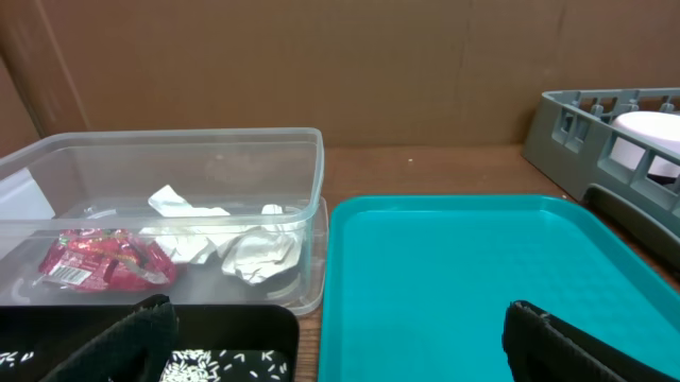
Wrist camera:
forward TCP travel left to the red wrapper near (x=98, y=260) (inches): 6.0
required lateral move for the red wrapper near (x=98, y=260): left
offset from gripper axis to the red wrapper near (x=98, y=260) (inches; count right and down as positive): -7.8, 3.9
